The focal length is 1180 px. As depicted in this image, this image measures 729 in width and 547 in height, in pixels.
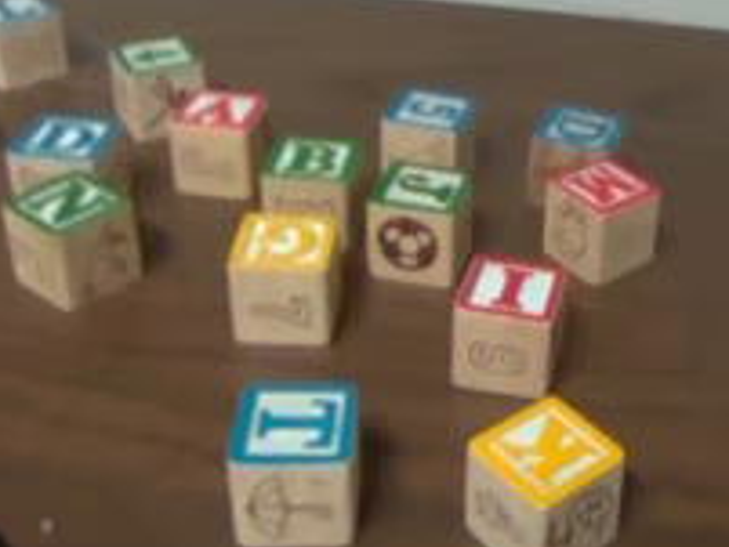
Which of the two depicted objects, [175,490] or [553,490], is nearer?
[553,490]

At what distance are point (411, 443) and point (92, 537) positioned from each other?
8.8cm

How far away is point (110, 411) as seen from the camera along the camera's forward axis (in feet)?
1.211

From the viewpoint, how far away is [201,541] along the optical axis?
0.327 m

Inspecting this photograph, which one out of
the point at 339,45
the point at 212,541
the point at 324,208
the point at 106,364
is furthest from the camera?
the point at 339,45

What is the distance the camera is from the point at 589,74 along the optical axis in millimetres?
545

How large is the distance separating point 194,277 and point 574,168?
0.461ft

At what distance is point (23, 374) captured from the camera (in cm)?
38.5

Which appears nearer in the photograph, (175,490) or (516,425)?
(516,425)

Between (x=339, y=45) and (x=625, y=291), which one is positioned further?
(x=339, y=45)

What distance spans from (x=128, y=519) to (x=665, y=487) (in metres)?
0.146

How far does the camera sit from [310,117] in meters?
0.514

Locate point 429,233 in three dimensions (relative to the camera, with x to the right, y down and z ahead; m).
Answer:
(0.023, -0.014, 0.401)

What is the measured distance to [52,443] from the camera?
0.359m

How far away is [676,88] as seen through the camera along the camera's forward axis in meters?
0.534

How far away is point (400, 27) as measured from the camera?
0.592 m

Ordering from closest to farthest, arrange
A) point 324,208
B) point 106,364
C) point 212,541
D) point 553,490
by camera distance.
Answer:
point 553,490 → point 212,541 → point 106,364 → point 324,208

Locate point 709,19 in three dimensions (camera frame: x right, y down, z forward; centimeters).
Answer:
(17.9, -13.3, 58.9)

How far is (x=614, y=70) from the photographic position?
0.549m

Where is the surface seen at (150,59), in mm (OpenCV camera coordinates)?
(-82, -86, 491)

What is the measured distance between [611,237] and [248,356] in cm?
12.6

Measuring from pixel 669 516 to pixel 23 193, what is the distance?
0.756 feet

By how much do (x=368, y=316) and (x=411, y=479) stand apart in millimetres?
76
